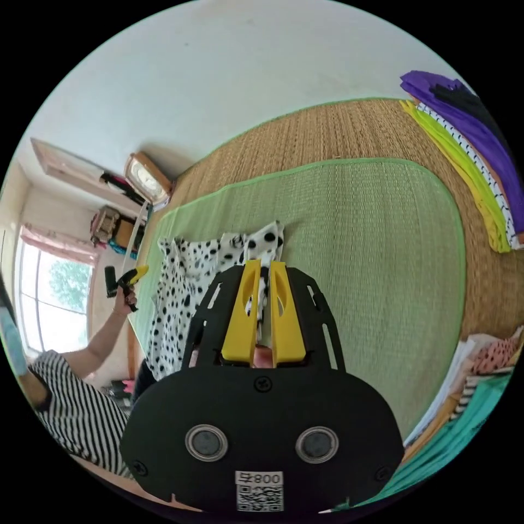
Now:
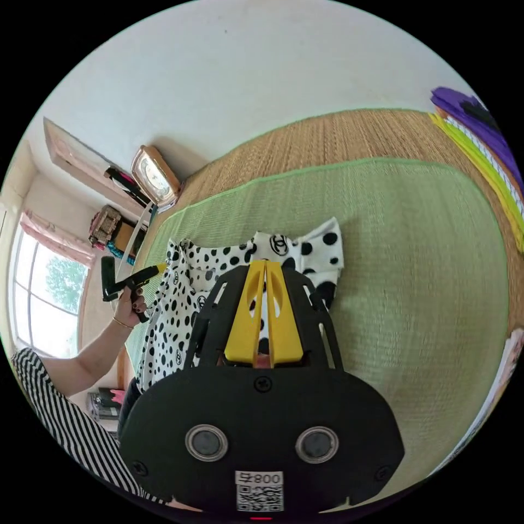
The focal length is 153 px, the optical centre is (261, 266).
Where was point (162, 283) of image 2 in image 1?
[162, 275]
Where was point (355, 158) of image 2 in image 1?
[307, 162]
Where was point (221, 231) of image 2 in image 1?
[203, 231]
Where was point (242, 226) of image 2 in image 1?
[217, 227]
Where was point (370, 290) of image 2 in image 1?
hidden
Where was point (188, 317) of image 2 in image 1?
[183, 298]
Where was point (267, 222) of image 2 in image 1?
[234, 225]
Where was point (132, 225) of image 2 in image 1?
[132, 221]
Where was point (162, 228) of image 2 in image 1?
[158, 226]
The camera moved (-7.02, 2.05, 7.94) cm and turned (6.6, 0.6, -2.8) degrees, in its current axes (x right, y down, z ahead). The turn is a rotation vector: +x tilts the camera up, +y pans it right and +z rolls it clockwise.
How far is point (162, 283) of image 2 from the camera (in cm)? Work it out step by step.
In image 1: (162, 275)
Lens distortion: too large to triangulate
Depth by eye: about 38.7 cm
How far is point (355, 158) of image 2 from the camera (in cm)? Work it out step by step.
In image 1: (307, 162)
Lens distortion: too large to triangulate
Depth by eye: about 20.3 cm
